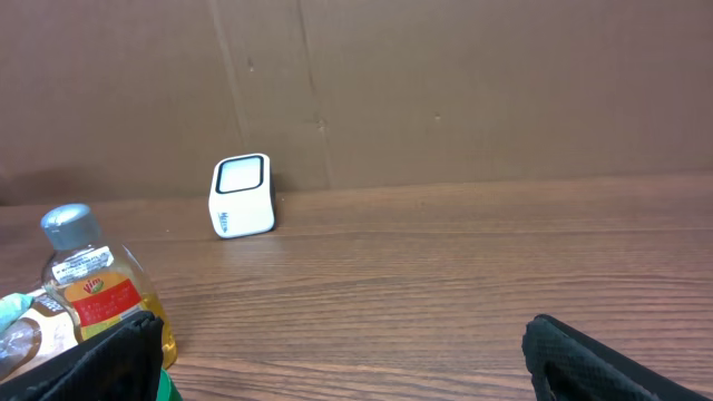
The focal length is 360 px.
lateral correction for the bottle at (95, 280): left
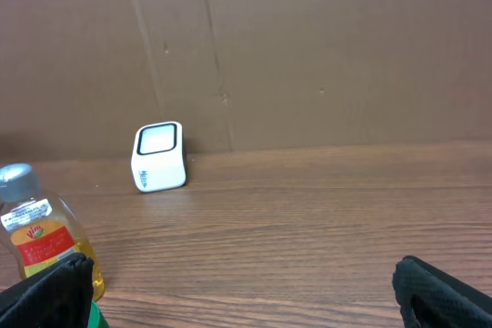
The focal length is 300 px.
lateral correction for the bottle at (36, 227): left
